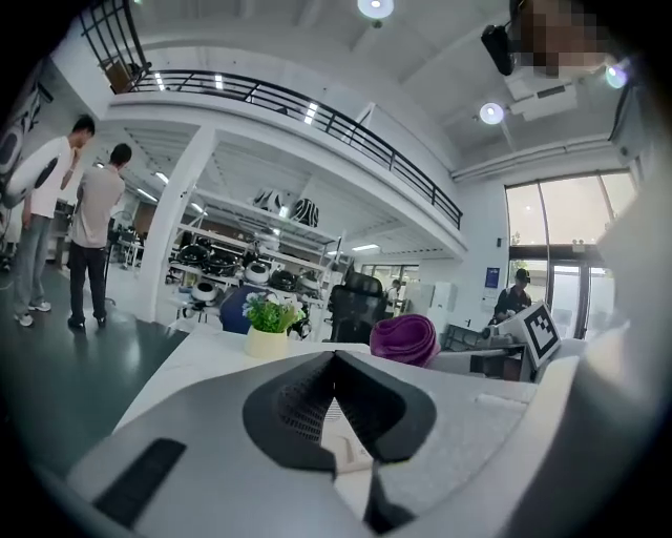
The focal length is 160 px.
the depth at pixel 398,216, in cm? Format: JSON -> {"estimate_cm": 243.7}
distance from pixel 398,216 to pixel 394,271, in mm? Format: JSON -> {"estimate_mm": 2883}
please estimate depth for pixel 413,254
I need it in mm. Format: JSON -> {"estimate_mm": 4399}
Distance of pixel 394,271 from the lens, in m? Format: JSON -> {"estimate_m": 5.014}
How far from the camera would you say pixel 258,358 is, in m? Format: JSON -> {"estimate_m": 0.387}
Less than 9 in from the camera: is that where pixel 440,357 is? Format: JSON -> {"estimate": true}
